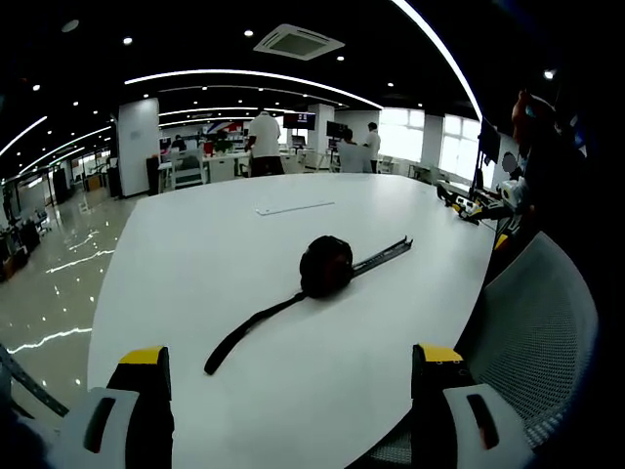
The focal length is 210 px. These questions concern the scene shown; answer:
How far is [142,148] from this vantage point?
11.546 feet

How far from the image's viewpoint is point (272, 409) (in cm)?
16.0

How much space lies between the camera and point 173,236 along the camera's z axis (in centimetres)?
46.9

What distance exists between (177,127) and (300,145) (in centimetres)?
427.2

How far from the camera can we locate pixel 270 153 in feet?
8.872

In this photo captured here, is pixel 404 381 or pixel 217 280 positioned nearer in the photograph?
pixel 404 381

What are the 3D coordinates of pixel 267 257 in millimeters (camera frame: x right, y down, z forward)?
(-70, 21, 404)

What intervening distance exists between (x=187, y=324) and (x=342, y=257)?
24.4 centimetres

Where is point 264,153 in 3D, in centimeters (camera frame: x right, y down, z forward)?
(-54.4, -131.4, 268.4)

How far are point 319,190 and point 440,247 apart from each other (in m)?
0.576

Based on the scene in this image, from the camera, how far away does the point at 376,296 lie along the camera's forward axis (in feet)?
1.032

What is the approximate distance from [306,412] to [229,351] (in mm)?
117

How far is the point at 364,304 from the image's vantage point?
0.983 feet

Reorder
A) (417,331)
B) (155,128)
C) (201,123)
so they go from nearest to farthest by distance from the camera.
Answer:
(417,331), (155,128), (201,123)

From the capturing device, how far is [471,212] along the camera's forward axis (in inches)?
26.93

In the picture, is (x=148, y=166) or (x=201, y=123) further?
(x=201, y=123)

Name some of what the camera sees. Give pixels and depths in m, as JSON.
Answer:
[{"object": "tape measure", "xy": [327, 263], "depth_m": 0.288}]

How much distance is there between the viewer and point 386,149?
604.0 cm
